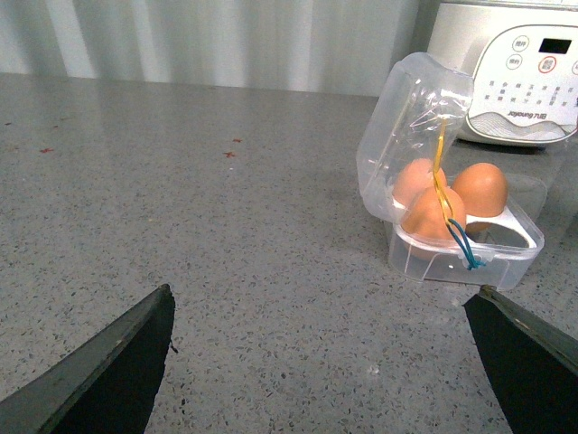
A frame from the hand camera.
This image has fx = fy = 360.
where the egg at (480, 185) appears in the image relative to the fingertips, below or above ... above
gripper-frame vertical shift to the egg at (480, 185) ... down by 4 cm
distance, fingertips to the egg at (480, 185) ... 23 cm
